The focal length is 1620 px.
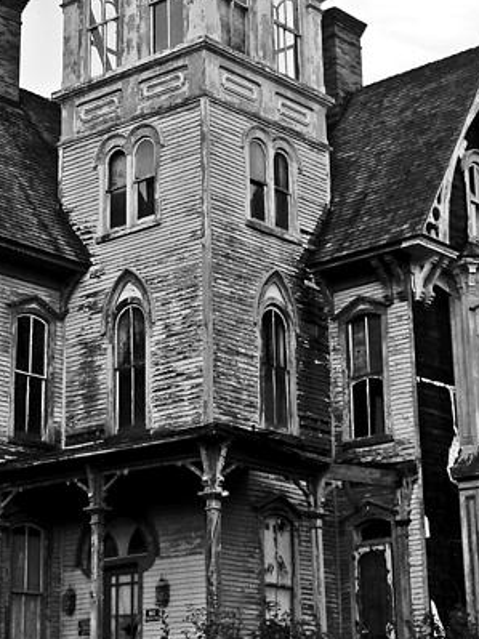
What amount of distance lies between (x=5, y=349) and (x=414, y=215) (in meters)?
7.27

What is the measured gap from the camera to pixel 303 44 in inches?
1200

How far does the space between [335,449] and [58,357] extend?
5016 millimetres

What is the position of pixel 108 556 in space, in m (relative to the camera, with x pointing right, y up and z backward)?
(-2.15, -3.85, -26.96)

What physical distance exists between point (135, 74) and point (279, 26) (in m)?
3.15

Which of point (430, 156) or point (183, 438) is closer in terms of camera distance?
point (183, 438)

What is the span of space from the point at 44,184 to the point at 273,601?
861 cm

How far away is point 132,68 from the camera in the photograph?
2888cm

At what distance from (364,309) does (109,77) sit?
6.23m

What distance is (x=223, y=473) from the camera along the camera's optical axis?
948 inches

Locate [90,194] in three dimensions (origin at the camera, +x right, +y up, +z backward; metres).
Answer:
(-2.68, 2.24, -29.11)

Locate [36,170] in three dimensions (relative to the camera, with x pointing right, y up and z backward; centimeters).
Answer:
(-373, 272, -2960)

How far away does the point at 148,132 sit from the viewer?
2844 centimetres

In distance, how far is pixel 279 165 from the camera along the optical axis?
95.9ft

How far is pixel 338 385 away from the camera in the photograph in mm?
28342

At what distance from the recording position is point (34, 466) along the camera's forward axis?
2541cm

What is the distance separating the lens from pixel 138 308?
2759 cm

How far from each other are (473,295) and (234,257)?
14.5ft

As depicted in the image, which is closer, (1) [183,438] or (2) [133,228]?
(1) [183,438]

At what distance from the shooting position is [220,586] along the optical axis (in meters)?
25.1
